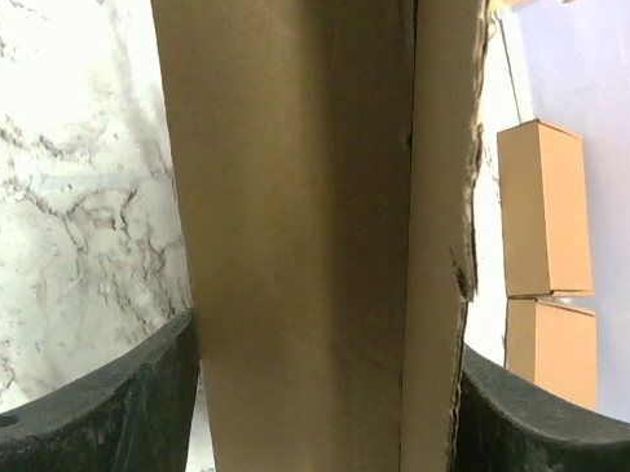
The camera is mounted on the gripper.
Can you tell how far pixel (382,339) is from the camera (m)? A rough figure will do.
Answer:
0.11 m
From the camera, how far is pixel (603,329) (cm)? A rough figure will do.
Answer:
59 cm
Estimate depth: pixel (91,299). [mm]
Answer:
293 mm
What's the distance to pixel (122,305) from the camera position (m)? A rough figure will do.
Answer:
0.30 m
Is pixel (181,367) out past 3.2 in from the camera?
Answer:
Yep
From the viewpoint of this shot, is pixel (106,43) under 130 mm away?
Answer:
Nope
